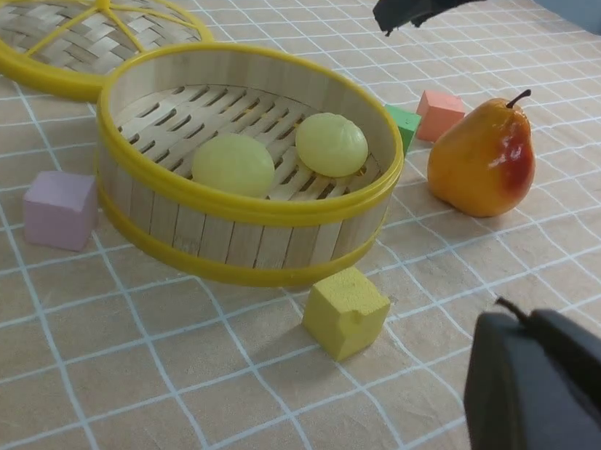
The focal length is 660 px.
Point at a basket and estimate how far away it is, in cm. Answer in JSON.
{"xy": [196, 91], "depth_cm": 55.4}
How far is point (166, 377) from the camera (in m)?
0.35
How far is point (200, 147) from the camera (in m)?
0.44
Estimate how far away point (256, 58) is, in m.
0.56
